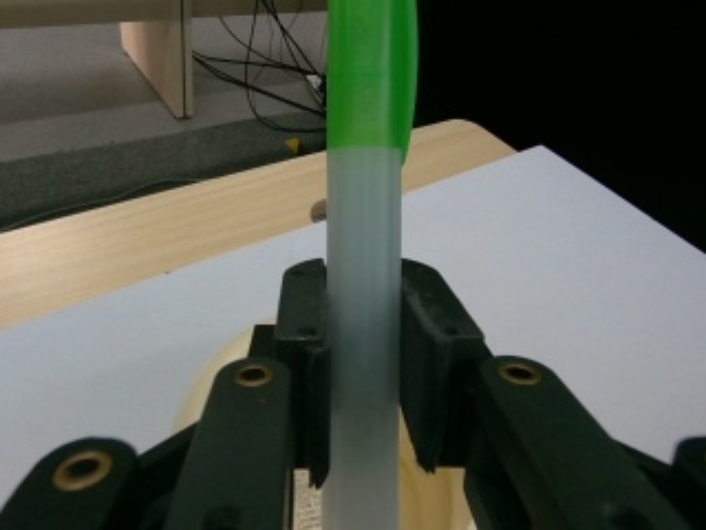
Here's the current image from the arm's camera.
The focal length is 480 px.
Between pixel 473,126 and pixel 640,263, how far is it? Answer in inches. 9.2 inches
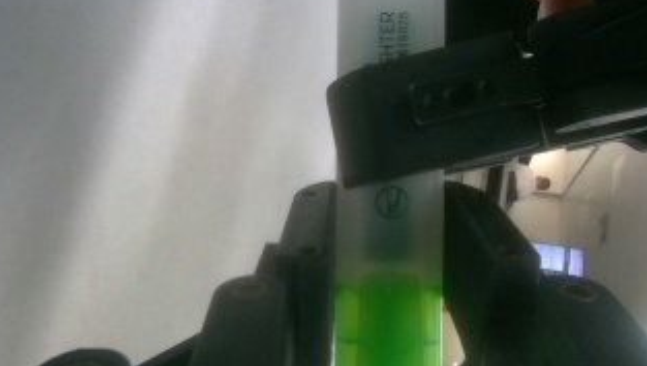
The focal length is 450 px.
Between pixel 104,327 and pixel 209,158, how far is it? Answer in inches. 2.6 inches
